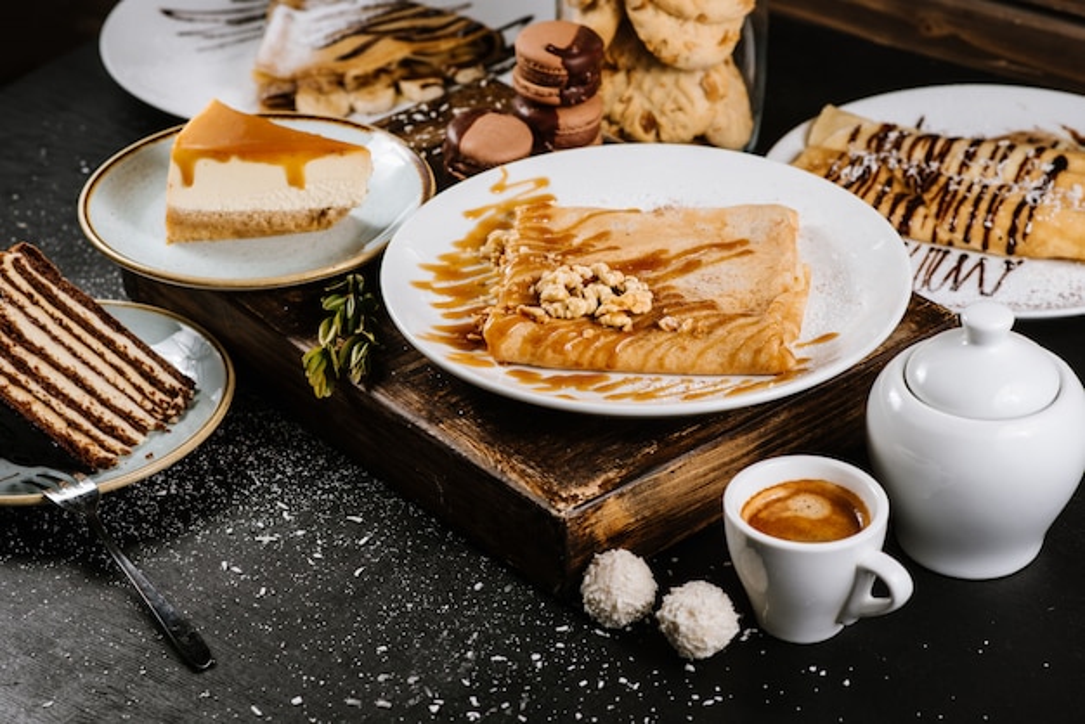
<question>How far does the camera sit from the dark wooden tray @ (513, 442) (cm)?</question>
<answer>97.0</answer>
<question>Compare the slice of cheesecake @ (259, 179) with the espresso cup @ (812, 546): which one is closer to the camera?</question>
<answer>espresso cup</answer>
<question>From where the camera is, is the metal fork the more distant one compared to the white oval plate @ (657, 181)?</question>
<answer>no</answer>
